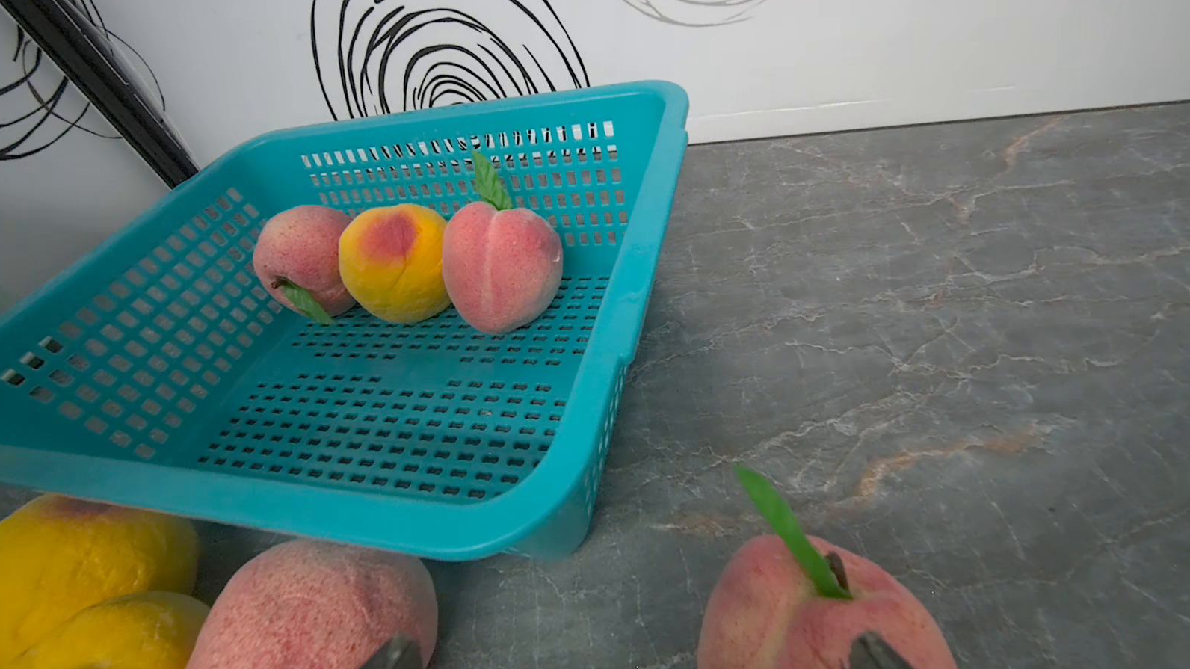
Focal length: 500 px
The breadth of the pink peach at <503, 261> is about 6.7 cm.
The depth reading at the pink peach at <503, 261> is 28.7 cm.
